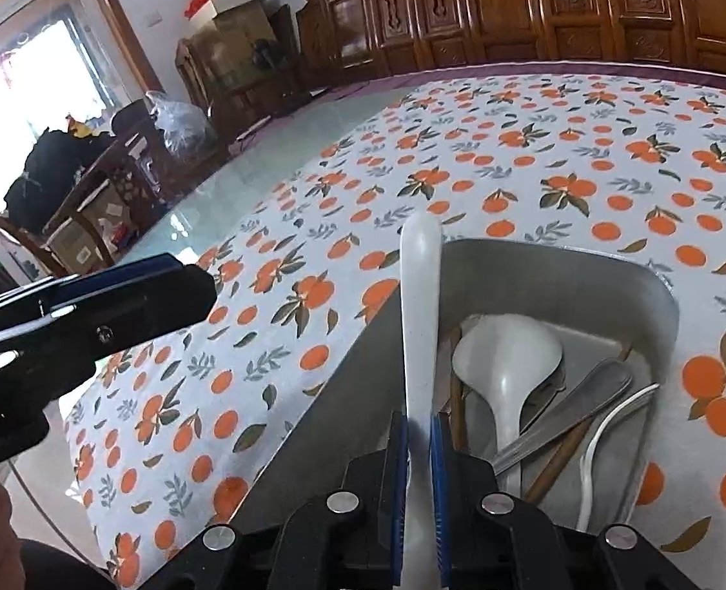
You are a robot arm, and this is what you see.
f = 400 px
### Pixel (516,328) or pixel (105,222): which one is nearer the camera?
pixel (516,328)

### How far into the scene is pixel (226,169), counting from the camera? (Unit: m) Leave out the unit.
0.785

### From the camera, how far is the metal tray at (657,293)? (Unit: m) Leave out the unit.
0.127

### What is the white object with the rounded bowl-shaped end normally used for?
It is normally used for scooping, stirring or eating food.

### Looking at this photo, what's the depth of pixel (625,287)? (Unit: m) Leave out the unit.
0.143

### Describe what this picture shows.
A black gripper holds a white utensil upright over a grey metal tray of spoons and other utensils, on a table covered with an orange-fruit-patterned cloth in a room with wooden furniture.

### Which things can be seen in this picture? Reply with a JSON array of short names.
["gripper", "metal tray", "white spoon", "white utensil handle", "metal utensil", "brown sticks", "patterned tablecloth", "carved wooden furniture", "wooden chair", "clear plastic bag", "cardboard box", "window"]

